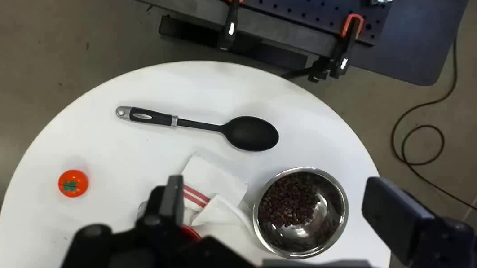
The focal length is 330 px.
Straight-line distance, the toy tomato at pixel column 73, row 180 to the black spoon at pixel column 249, row 131: 38.5 centimetres.
The toy tomato at pixel column 73, row 180 is approximately 6.1 centimetres in width.
